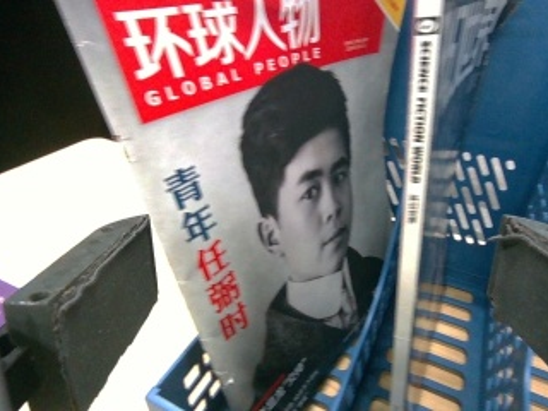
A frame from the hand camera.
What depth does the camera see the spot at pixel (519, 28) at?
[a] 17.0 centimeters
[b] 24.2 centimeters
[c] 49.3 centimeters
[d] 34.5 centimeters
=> b
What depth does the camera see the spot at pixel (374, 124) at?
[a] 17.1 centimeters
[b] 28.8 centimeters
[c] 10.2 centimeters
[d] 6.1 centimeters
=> b
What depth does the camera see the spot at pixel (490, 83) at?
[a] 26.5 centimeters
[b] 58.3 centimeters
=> a
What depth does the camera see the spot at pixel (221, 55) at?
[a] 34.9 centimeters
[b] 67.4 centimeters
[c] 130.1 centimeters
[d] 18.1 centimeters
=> d
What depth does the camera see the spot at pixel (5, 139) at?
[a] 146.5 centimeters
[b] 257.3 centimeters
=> a
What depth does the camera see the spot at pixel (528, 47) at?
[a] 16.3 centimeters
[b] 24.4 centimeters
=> b
